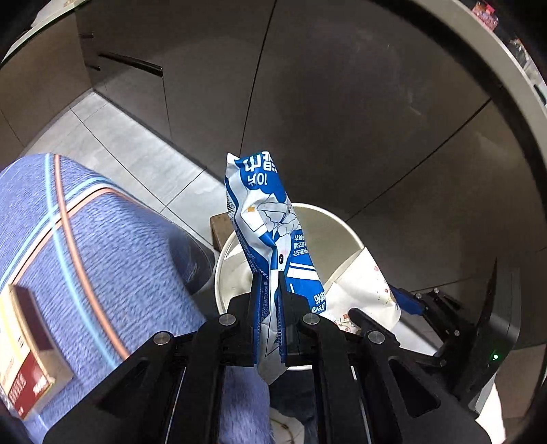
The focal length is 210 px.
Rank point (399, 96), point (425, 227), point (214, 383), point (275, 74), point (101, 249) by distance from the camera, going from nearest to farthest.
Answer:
1. point (214, 383)
2. point (101, 249)
3. point (399, 96)
4. point (275, 74)
5. point (425, 227)

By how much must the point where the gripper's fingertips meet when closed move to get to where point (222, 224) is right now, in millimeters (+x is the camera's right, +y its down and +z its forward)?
(-110, -45, 369)

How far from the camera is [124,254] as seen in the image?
10.2 centimetres

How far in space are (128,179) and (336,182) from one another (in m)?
0.770

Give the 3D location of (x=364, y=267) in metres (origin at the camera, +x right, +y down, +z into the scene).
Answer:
(0.089, 0.035, 0.177)

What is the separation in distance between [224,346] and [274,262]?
5.3 centimetres

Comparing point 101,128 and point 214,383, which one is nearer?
point 214,383

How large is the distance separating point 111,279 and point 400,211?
0.453 m

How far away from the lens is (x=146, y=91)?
21.47 inches

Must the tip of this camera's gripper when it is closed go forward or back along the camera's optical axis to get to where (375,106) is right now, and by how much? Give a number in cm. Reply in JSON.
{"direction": "forward", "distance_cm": 11.6}

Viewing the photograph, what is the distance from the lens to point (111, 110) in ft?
2.617

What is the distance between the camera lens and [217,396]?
44 millimetres

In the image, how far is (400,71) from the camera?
17.9 centimetres

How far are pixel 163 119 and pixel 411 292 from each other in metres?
1.045

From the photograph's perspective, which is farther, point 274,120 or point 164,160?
point 164,160

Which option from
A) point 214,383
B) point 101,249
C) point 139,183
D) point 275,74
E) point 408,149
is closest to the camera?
point 214,383

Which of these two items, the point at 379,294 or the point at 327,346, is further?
the point at 379,294

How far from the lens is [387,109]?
0.784 feet

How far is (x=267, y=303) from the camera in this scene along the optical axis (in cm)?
10.6

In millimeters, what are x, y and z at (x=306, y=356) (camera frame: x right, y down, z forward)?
(14, 46, 65)

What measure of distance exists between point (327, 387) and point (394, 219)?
1.413ft

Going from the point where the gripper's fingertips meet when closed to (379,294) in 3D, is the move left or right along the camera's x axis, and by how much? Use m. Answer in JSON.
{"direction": "right", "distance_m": 0.104}

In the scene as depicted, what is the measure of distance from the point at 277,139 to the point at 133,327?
436 mm

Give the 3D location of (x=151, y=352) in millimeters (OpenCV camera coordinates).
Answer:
(-41, 43, 56)

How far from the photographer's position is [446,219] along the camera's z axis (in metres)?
0.293

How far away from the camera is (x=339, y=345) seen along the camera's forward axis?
6.1cm

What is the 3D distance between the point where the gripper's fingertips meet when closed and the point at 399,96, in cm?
30.1
